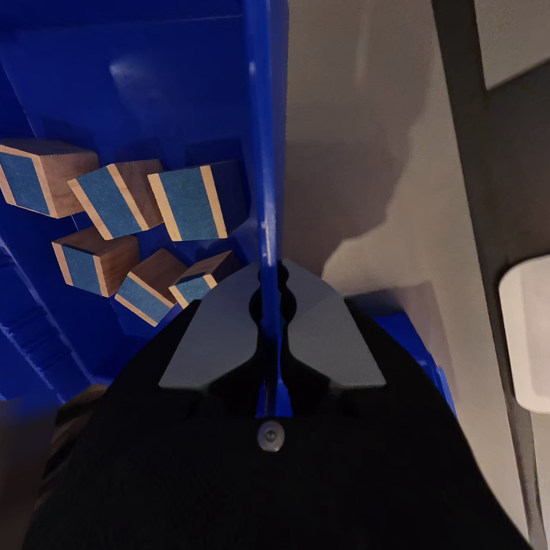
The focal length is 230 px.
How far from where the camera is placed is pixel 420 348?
0.756 ft

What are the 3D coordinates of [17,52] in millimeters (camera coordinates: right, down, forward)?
(-155, -134, 139)

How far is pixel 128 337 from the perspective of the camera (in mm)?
256

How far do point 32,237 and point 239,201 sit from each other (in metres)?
0.166

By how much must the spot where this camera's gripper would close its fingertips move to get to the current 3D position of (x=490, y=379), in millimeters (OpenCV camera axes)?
(287, 145, 161)

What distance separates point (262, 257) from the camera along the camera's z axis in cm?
8.0

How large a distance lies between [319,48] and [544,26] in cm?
16.1

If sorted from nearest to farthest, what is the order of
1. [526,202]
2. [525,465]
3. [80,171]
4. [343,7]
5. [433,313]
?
[80,171], [343,7], [526,202], [433,313], [525,465]

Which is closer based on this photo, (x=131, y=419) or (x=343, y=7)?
(x=131, y=419)

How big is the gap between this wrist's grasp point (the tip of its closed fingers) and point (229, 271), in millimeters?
37

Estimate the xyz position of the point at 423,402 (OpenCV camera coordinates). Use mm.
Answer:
(39, 33, 60)

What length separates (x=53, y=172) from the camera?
139 millimetres

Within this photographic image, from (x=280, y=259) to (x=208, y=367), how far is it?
0.071 meters

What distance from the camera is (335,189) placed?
0.252 m

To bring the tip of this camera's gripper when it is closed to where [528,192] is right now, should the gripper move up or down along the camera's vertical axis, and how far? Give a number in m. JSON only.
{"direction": "up", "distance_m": 0.069}

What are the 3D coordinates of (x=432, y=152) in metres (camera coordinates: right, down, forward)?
(0.148, -0.115, 0.216)

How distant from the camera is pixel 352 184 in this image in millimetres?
246

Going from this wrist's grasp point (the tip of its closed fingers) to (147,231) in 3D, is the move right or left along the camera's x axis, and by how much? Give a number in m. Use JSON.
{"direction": "left", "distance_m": 0.098}

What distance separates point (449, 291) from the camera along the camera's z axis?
0.884ft

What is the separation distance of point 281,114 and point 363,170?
0.184 metres

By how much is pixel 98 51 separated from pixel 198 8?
6.7 cm

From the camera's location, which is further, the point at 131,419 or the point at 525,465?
the point at 525,465

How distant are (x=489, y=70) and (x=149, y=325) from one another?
373 millimetres

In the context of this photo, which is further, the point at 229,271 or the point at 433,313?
the point at 433,313

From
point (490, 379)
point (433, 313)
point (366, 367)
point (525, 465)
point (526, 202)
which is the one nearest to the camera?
point (366, 367)

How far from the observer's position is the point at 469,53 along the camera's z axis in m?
0.182

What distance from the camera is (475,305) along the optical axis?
26.9 centimetres
